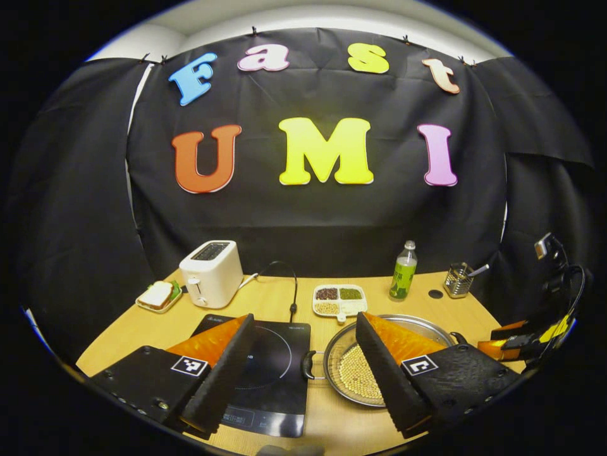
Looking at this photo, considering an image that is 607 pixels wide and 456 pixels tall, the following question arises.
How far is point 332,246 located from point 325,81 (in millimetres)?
737

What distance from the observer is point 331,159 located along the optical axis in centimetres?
67.9

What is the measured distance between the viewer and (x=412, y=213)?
2.242 feet

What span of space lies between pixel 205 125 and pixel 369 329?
2.884 feet

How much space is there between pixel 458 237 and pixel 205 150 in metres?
1.093

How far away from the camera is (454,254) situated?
0.677m

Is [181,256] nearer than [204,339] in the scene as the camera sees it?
No

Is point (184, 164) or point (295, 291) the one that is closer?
point (295, 291)

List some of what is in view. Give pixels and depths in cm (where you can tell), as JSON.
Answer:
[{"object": "green bottle", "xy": [404, 270], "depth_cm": 46.5}, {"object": "wire holder", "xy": [458, 280]}, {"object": "pot", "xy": [337, 345]}, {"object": "small plate", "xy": [159, 308], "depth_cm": 44.2}, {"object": "white toaster", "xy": [211, 273], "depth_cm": 47.5}]

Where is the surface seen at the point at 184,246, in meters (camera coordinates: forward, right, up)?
(0.741, -0.501, -0.083)

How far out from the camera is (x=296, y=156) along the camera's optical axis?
0.680 m

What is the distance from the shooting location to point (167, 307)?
0.464m

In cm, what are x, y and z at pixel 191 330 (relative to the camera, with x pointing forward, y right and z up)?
(40.7, -29.6, -30.3)

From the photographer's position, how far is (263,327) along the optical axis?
1.308 feet

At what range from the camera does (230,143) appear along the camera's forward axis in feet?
2.187

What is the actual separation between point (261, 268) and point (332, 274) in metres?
0.277

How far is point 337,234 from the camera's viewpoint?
71.3 centimetres

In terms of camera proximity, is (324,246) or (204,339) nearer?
(204,339)
